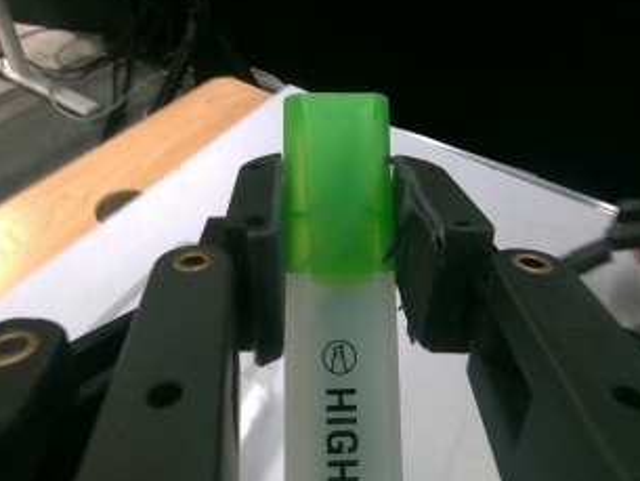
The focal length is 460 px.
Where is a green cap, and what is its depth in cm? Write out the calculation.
Pixel: (338, 183)
Endpoints: (337, 93), (337, 282)
Size in the image = 282 - 93 = 189 px
True size ≈ 3.9 cm
Distance from the camera = focal length * true size / size in the image = 460 * 3.9 / 189 = 9.5 cm
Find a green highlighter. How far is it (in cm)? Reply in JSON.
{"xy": [340, 362], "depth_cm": 9.3}
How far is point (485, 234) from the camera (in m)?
0.07
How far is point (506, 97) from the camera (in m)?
1.10
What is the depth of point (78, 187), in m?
0.41
